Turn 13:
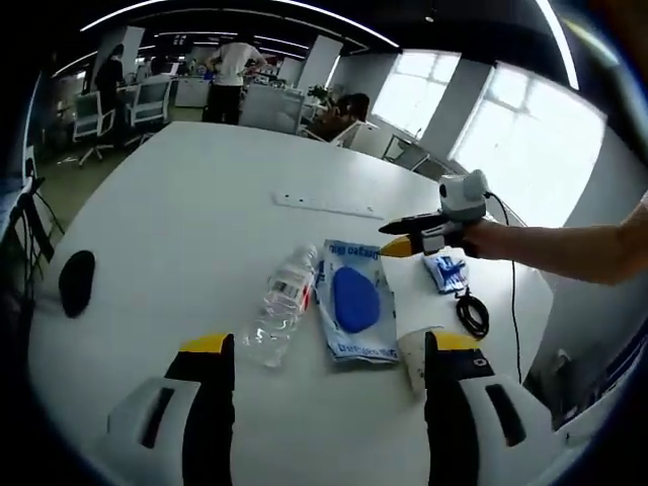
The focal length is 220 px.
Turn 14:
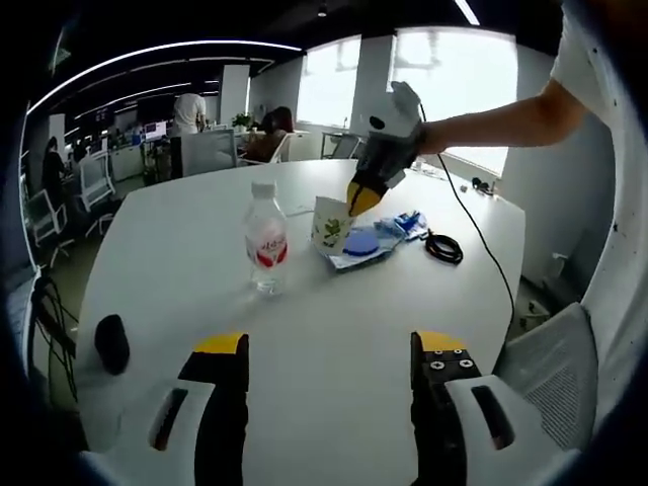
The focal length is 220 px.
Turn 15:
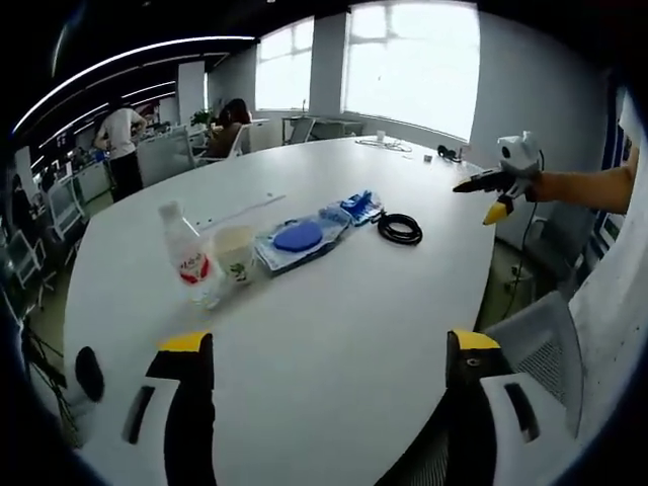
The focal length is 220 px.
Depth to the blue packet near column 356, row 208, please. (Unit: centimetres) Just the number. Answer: 54.1
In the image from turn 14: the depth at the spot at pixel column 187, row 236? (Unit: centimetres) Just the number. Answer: 42.9
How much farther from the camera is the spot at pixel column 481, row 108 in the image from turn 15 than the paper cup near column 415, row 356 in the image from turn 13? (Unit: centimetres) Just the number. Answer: 118.2
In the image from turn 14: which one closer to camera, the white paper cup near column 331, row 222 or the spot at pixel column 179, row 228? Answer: white paper cup near column 331, row 222
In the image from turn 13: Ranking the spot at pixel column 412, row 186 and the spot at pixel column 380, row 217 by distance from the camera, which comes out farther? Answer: spot at pixel column 412, row 186
